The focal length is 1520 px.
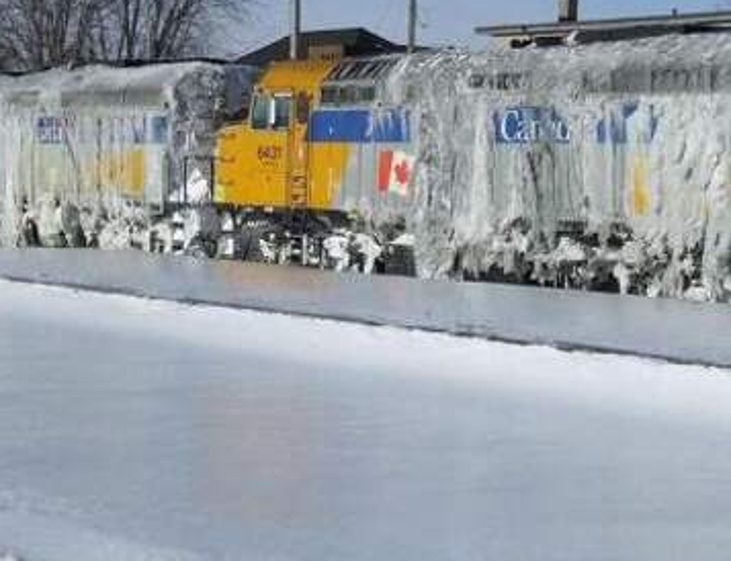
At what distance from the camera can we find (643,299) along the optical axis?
16.9 m

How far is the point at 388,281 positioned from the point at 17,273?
471 cm

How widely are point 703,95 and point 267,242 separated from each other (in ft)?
30.0

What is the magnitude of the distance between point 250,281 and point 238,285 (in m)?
0.74

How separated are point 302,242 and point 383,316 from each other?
9.99 m

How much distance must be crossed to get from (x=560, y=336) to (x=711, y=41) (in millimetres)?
6865

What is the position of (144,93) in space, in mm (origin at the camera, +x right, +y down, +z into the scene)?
(-4032, -3416, 27554)

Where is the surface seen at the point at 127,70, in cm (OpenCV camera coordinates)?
(-456, -403, 2899)

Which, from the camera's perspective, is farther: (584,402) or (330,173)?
(330,173)

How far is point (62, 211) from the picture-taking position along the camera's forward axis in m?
30.1

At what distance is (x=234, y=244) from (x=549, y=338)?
45.0ft

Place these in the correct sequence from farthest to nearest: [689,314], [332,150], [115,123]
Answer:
[115,123] > [332,150] > [689,314]

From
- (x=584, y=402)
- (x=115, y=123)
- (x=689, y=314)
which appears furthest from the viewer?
(x=115, y=123)

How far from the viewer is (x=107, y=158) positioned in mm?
28538

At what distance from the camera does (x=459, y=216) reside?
819 inches

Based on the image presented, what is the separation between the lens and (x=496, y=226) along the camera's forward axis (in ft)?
66.4

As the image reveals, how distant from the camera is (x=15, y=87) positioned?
31.9 meters

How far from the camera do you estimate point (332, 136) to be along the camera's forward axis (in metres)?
23.2

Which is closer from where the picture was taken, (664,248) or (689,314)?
(689,314)

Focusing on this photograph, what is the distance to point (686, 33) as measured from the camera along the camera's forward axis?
1954 cm

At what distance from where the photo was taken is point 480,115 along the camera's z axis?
20543 mm

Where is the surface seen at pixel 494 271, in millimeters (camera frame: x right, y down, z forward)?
(1747, -126, 20510)
